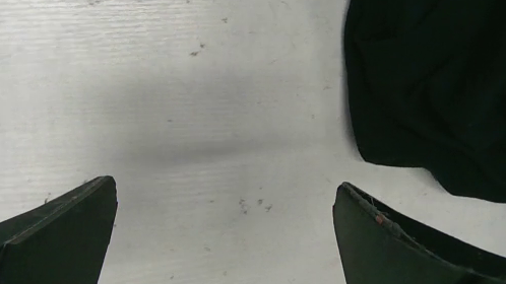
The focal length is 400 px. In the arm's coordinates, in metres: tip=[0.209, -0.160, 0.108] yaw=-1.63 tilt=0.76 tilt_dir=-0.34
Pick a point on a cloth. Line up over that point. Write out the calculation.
Cloth: pixel (454, 24)
Going straight down, the gripper lands at: (190, 147)
Offset right in the image ~ 0.140 m
Offset up in the image ~ 0.071 m
Image right, in the arm's axes = (cos(yaw), sin(yaw)) = (cos(-1.63), sin(-1.63)) = (-0.059, -0.998)
Image up, in the arm's axes = (-sin(yaw), cos(yaw)) = (0.998, -0.059)
Move = offset right * image right + offset up * image up = 0.140 * (-0.059, -0.998) + 0.071 * (0.998, -0.059) = (0.063, -0.144) m
Goal = tip + move = (0.209, -0.160) + (0.063, -0.144) = (0.272, -0.304) m
Distance to move = sqrt(0.063**2 + (-0.144)**2) = 0.157 m
Lined up already (within 0.02 m)? 0.157 >= 0.02, so no
